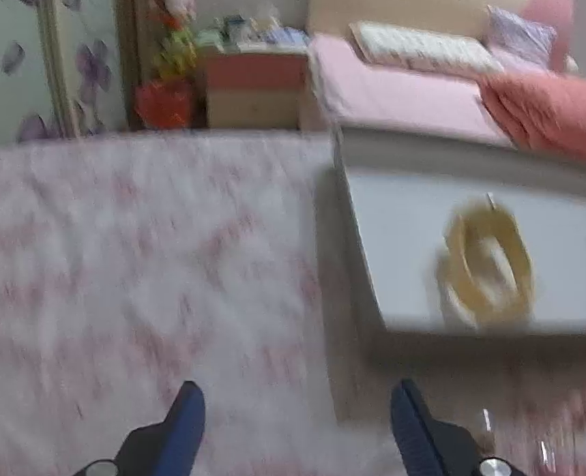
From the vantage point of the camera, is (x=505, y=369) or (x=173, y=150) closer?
(x=505, y=369)

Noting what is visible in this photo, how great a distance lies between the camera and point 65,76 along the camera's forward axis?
4.007ft

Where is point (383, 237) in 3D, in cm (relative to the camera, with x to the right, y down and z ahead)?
(5.8, -0.1, 26.6)

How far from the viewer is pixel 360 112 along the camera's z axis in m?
1.22

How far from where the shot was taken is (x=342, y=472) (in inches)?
5.83

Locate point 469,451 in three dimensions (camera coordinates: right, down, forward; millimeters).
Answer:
(39, 45, 77)

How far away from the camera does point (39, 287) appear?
216 mm

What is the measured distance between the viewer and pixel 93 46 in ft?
4.75

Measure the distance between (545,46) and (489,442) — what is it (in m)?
2.37

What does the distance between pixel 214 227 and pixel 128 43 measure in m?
1.99

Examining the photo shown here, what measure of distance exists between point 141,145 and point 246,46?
1565 millimetres

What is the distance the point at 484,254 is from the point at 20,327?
28.8 cm

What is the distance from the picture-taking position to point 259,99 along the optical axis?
1842 mm

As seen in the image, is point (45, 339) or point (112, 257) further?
point (112, 257)

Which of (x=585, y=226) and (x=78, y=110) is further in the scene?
(x=78, y=110)

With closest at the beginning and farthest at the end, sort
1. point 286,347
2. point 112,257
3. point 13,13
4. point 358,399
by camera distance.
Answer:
point 358,399
point 286,347
point 112,257
point 13,13

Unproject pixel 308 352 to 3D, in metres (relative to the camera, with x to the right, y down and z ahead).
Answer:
(0.007, 0.054, 0.195)

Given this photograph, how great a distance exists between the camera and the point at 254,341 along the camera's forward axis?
7.82 inches

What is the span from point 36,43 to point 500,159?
4.448 feet

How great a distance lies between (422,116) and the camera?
1.24 m

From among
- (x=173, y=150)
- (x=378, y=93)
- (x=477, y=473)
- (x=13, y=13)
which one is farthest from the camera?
(x=378, y=93)

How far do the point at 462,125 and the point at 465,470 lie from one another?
1320mm

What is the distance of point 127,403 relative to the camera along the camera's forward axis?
0.544 feet
